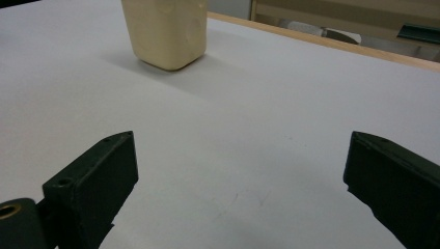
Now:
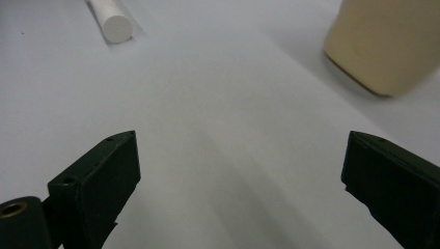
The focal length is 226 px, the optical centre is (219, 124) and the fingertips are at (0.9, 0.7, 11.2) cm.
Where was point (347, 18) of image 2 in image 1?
[130, 29]
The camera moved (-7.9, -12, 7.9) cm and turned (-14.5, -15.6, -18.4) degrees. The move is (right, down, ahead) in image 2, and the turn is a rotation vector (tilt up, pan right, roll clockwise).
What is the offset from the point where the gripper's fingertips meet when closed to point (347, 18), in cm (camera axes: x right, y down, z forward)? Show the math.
Same point in image 1: (130, 29)
Lens distortion: small
Without the rotation = (130, 29) rotated by (14.5, 15.6, 18.4) degrees = (233, -57)
Shift in x = 233 - 347 = -114 px
Pixels from centre = 233 - 219 = 14 px
Depth = (focal length * move right - pixels from centre * move ahead) / shift = (226 * (-7.9) - 14 * 7.9) / (-114) = (-1785.4 - 110.6) / (-114) = -1896 / (-114) = 16.6 cm
Right of the camera = (x - centre x) * depth / focal length = (347 - 219) * 16.6 / 226 = 9.4 cm
Down from the camera = (y - centre y) * depth / focal length = (18 - 124) * 16.6 / 226 = -7.8 cm
From the fingertips = (right, down, depth) - fingertips = (9.4, -7.8, 16.6) - (0.9, 0.7, 11.2) = (8.5, -8.5, 5.4) cm
Between the fingers? no
